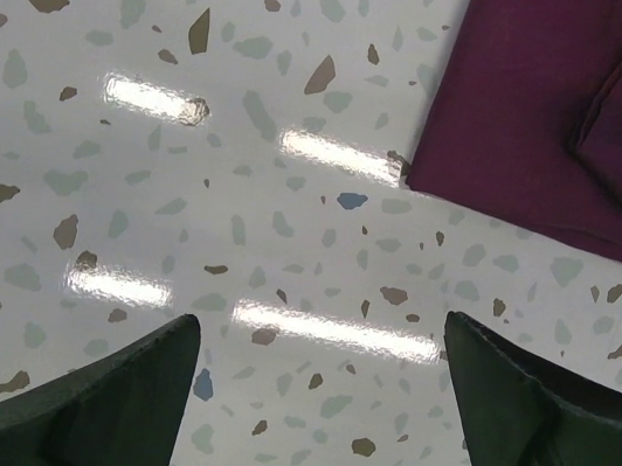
fingertips to the purple cloth seen at (554, 28)	0.257 m.
